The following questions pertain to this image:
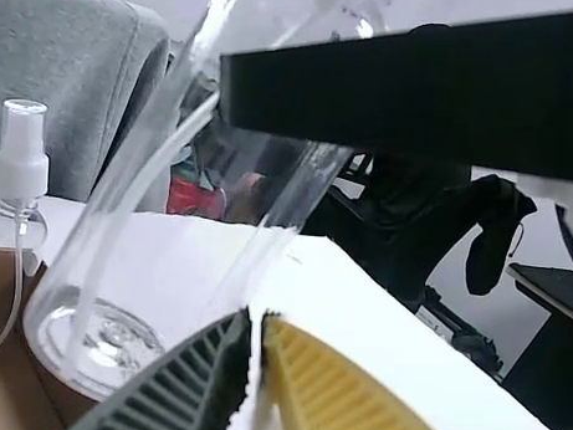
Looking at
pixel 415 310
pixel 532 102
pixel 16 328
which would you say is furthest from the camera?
pixel 415 310

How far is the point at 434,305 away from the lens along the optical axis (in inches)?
75.87

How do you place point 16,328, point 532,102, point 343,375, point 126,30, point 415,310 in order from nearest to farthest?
point 532,102
point 343,375
point 16,328
point 126,30
point 415,310

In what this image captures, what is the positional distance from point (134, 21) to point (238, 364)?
439mm

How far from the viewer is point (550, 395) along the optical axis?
118.9 centimetres

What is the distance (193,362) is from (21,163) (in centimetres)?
19.1

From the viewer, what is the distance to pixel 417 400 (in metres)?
0.489

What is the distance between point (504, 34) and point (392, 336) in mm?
535

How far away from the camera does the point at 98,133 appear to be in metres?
0.517

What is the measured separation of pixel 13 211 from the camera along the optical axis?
0.872 feet

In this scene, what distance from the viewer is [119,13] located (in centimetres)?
46.8

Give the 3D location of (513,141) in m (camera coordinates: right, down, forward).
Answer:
(0.034, -0.011, 0.082)

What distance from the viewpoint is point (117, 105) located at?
1.692 ft

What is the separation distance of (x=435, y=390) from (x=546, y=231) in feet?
4.853

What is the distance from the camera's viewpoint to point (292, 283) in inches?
23.16

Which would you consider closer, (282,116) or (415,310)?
(282,116)

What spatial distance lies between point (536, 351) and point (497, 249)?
0.281 m

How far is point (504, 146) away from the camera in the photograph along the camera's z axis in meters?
0.083

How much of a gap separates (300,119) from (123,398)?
5.4 centimetres

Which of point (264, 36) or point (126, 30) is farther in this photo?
point (126, 30)

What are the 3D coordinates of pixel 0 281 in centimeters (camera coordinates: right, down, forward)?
(-14.5, 3.4, 28.9)

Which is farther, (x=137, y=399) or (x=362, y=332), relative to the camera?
(x=362, y=332)

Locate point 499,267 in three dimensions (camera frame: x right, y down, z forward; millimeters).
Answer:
(539, 134, 1418)
